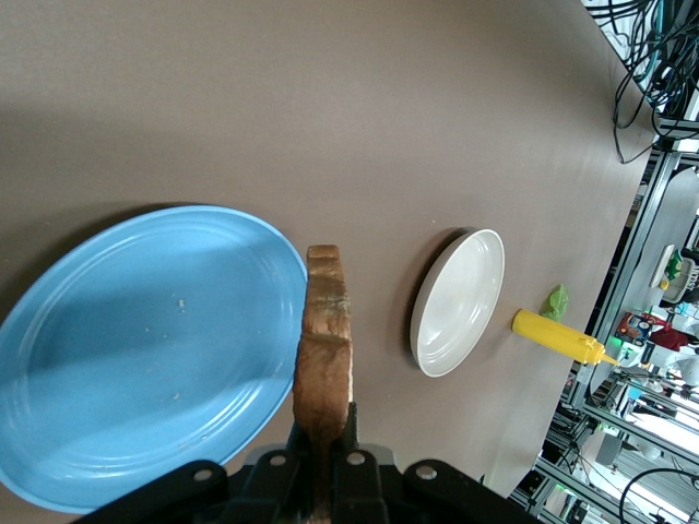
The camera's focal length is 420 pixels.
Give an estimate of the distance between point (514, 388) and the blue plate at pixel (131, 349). 91.8 cm
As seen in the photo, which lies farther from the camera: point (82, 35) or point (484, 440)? point (484, 440)
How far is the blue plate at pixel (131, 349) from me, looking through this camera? 25.1 cm
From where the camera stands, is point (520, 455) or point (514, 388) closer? point (514, 388)
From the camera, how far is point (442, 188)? 46.5 cm
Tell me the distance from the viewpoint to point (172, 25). 22.0 cm
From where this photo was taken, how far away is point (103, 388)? 24.4 cm
